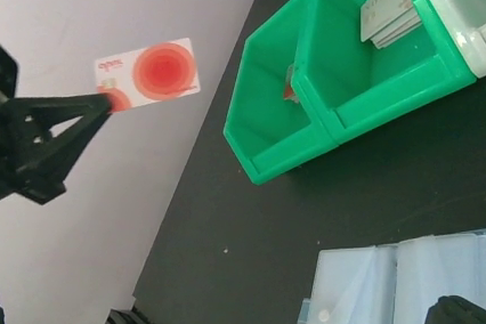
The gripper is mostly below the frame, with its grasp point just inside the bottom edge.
Input: How far ahead of the fingertips is the red-marked card, measured along the gripper's pointing direction? Roughly is fine. Write numbers in words.
Output: Two hundred ninety-four millimetres.
Input: distance left right from fingers to the red-marked card? Roughly is fine. Write numbers in words.
Output: Left forty-five millimetres.
